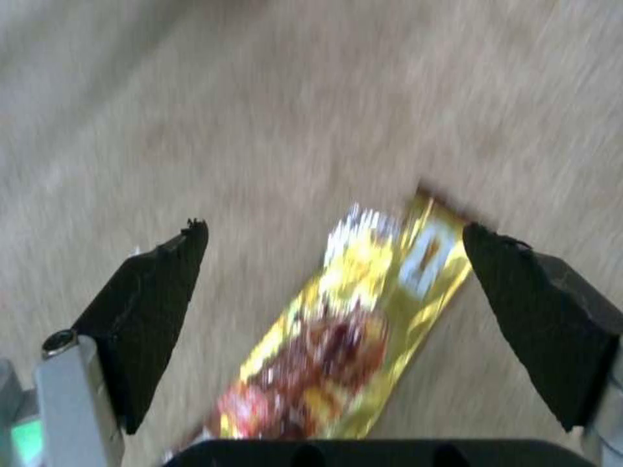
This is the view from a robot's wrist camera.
What depth would a depth sensor at the camera report for the yellow-brown snack wrapper at pixel (x=344, y=325)? (Unit: cm)
approx. 16.0 cm

how much further back is the point at (x=93, y=248) compared to the point at (x=452, y=410)
(Unit: cm)
approx. 7.5 cm

Report the depth value at the point at (x=528, y=178). (Unit: cm)
approx. 17.9 cm

